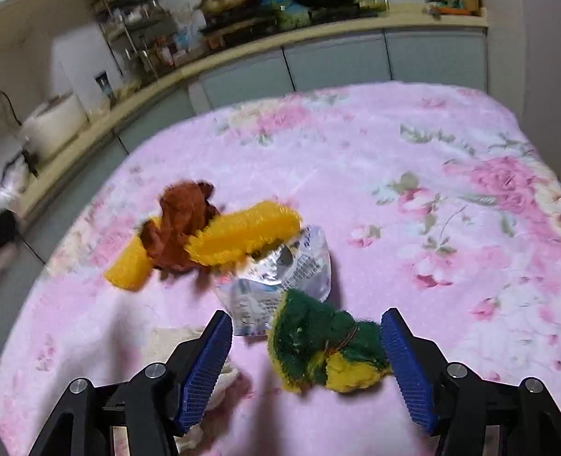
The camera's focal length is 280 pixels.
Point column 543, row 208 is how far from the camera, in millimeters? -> About 143 millimeters
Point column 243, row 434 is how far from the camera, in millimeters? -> About 117 millimeters
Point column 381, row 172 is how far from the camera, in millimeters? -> About 226 millimeters
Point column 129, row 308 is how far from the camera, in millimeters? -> About 211 millimeters
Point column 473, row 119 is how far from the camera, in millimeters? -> About 261 millimeters
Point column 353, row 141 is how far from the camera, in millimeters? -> About 279 millimeters
